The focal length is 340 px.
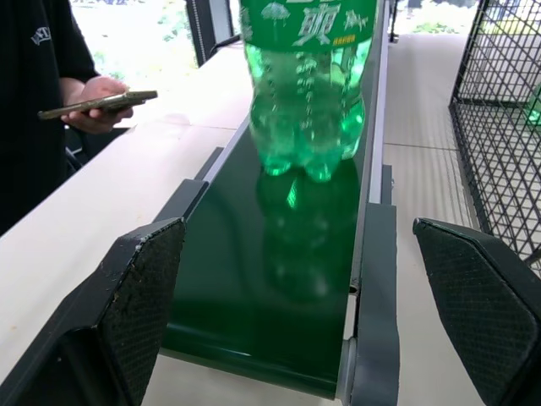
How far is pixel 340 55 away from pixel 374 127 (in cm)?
7.3

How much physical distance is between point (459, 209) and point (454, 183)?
35 mm

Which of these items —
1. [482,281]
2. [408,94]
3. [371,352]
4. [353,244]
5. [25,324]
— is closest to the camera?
[482,281]

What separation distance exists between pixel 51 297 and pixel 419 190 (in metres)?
0.29

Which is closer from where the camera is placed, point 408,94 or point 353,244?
point 353,244

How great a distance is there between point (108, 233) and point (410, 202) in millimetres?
241

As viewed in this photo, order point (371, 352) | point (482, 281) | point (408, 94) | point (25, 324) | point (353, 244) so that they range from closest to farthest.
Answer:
point (482, 281)
point (371, 352)
point (353, 244)
point (25, 324)
point (408, 94)

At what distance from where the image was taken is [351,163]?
0.18 metres

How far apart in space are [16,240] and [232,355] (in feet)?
0.79

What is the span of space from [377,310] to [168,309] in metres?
0.07

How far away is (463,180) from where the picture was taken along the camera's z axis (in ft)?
0.96

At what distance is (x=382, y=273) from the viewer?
127 millimetres

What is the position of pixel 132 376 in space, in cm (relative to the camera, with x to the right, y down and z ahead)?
(-2.7, 3.4, 6.4)

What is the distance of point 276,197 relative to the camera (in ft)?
0.56

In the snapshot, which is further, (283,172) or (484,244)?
(283,172)

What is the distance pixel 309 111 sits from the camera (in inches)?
6.38

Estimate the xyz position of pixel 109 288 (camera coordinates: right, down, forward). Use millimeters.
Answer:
(-30, 15, 61)

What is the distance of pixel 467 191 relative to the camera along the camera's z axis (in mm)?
281

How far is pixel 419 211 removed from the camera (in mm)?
262

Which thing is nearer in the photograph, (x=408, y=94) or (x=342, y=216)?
(x=342, y=216)

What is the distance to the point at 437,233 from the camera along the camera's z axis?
0.09 meters

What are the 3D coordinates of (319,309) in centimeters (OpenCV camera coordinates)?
(1.8, 3.9, 12.2)

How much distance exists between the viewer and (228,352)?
0.373 ft
